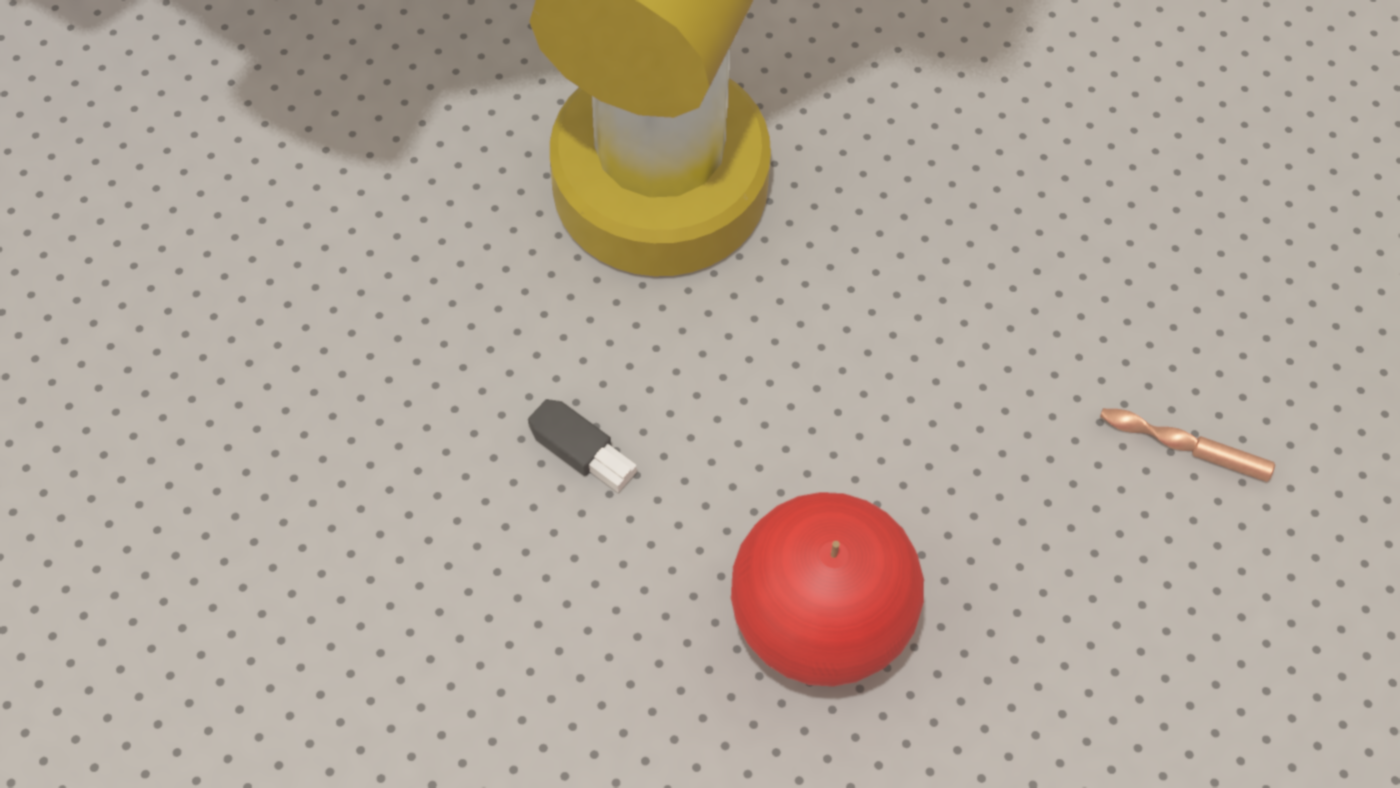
What depth would a depth sensor at the camera report for point (382, 108)? [centimeters] Round it. Spell it out. ninety centimetres
please estimate depth for point (1381, 91)
[centimeters] Round it. Spell it out. ninety-two centimetres
is point (27, 710) more distant from the lens than point (1285, 47)
(Y/N) N
What depth does the camera see the plug at (579, 443) at? [centimeters] Round it. Spell it out. eighty-two centimetres
What distance is point (819, 635) from the camera at? [centimeters] Round it. Spell it out. seventy-four centimetres
What's the z-distance of point (977, 548) from the camera? [centimeters] Round it. Spell it out. eighty-one centimetres
From where this photo was taken, how far away is point (1125, 420)? [centimeters] Round it. Spell it out. eighty-three centimetres
